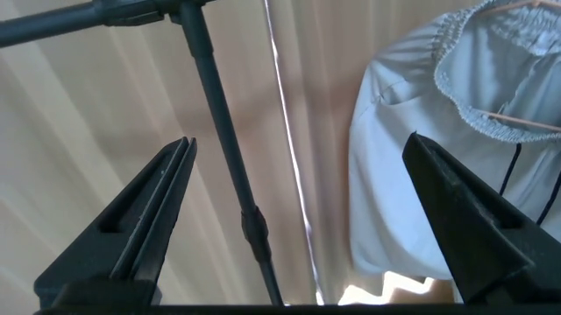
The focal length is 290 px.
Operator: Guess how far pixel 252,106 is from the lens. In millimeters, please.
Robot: 508 millimeters
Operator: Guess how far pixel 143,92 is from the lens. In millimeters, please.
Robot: 460 millimeters
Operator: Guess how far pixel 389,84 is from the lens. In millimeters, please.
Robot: 462 millimeters
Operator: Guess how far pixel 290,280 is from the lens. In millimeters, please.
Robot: 833 millimeters
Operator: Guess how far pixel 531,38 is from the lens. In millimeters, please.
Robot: 301 millimeters
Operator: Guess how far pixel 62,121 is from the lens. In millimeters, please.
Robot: 466 millimeters
